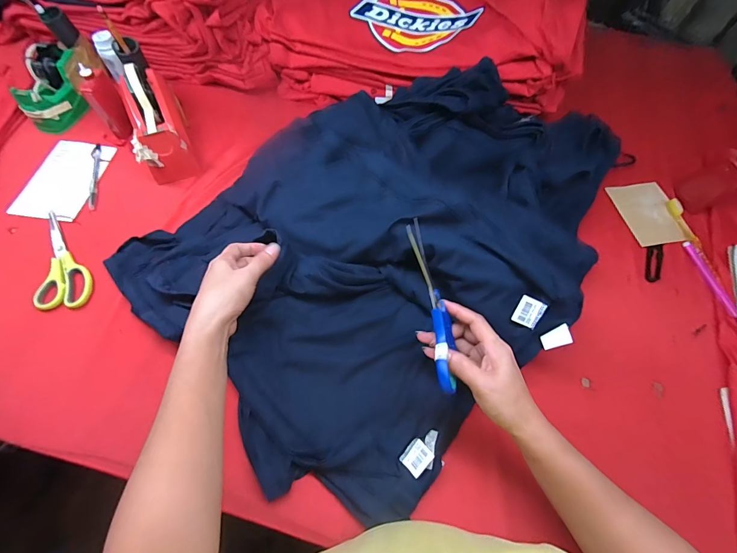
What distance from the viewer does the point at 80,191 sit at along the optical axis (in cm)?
57.0

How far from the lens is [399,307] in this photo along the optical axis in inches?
18.63

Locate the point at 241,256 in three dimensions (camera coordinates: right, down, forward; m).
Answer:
(-0.158, -0.024, 0.421)

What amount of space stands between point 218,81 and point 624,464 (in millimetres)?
939

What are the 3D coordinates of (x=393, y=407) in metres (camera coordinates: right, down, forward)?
(0.032, 0.167, 0.433)

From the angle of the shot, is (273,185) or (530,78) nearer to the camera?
(273,185)

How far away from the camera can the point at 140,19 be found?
25.14 inches

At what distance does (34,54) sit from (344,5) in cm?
55.4

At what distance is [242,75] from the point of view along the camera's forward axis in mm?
660

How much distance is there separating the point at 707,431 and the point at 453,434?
0.337 metres

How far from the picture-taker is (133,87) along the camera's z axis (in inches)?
20.90

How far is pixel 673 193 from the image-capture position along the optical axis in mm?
615

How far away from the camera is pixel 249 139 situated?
64.6cm

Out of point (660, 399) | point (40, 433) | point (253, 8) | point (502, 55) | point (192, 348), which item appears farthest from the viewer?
point (253, 8)

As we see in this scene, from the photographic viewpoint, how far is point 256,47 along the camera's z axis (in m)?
0.628

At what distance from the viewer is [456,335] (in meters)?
0.383

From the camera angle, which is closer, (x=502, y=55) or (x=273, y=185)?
(x=273, y=185)

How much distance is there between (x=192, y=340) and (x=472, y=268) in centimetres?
32.3

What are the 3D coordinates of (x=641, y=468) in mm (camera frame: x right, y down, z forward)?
(352, 247, 436)

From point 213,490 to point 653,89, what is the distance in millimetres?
1029

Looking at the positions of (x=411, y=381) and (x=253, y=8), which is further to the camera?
(x=253, y=8)

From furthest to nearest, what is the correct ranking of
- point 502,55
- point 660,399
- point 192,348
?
point 502,55
point 660,399
point 192,348

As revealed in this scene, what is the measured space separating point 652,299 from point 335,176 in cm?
51.3
